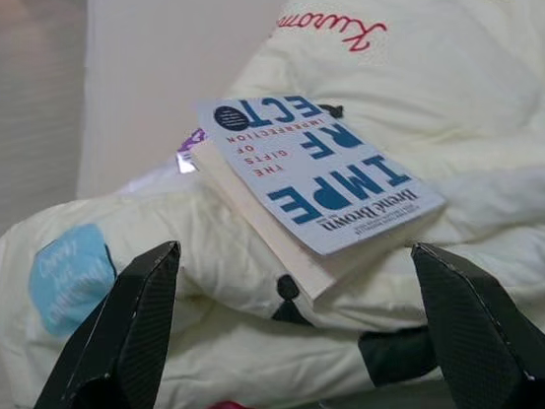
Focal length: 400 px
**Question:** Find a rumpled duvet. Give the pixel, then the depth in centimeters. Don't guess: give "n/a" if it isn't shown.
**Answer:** column 461, row 99, 38.5 cm

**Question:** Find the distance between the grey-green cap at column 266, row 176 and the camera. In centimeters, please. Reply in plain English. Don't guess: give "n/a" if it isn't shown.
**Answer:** n/a

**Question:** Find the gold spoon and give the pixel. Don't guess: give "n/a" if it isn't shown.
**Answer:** n/a

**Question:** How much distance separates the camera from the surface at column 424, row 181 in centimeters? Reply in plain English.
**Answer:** The surface at column 424, row 181 sits about 31.8 cm away.

